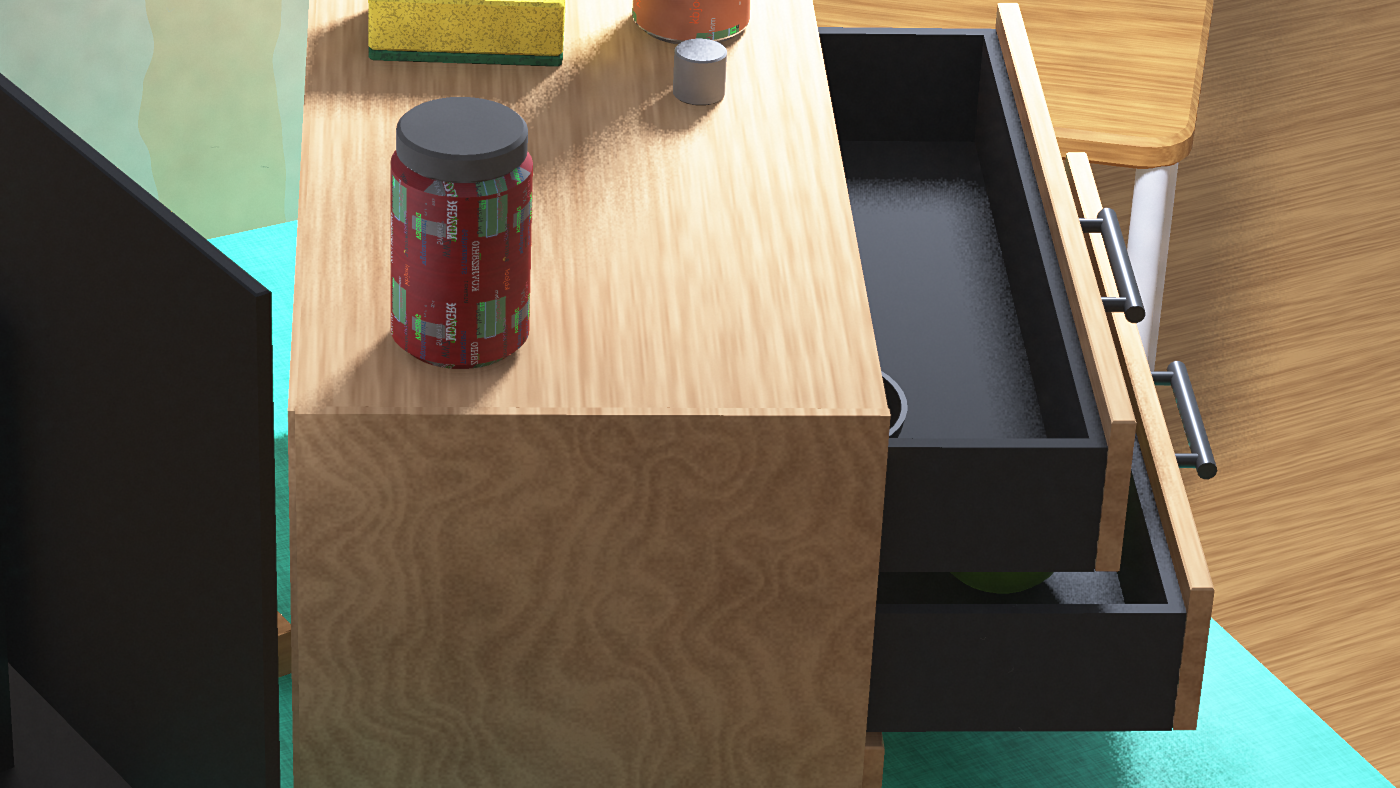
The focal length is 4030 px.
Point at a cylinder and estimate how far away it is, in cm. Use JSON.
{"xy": [699, 72], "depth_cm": 216.5}
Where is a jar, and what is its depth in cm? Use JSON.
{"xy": [460, 232], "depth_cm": 188.9}
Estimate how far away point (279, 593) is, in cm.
229.1
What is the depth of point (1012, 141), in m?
2.209
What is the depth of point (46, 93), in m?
2.519
